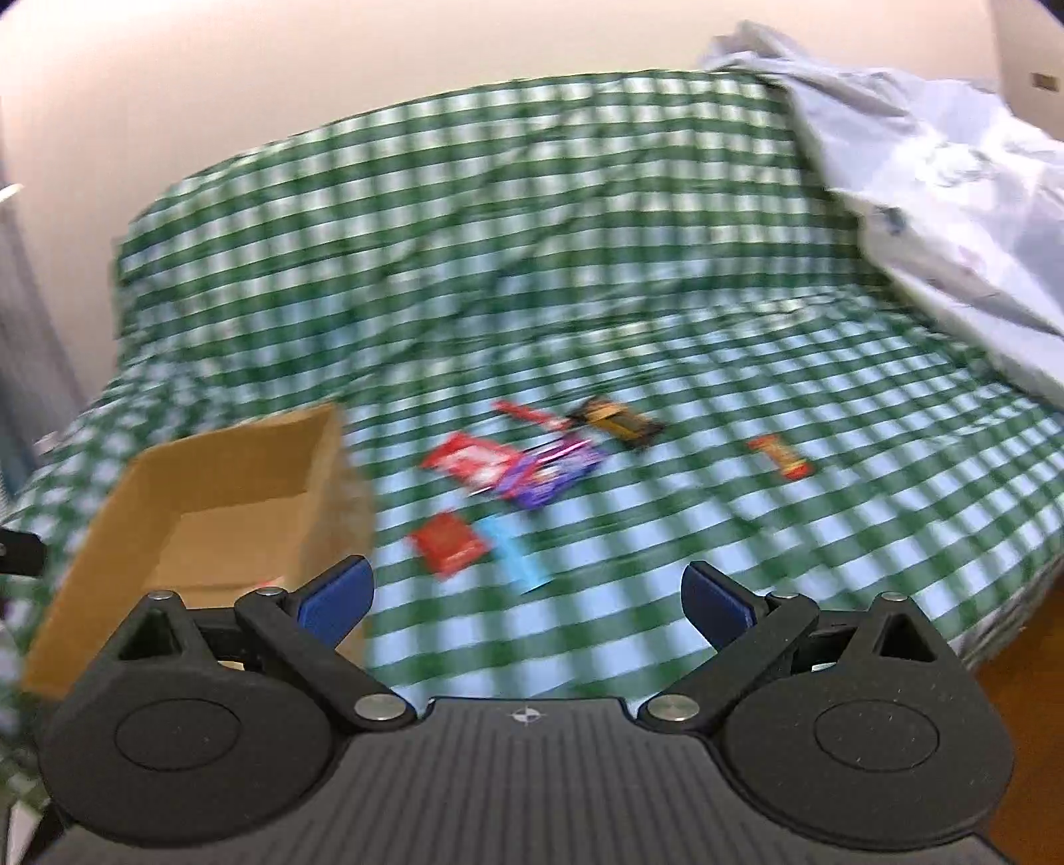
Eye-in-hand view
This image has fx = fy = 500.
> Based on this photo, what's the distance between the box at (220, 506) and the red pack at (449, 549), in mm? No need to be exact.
~304 mm
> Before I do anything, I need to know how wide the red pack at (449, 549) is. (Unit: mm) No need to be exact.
~57 mm
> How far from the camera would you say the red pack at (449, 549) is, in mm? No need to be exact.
~455 mm
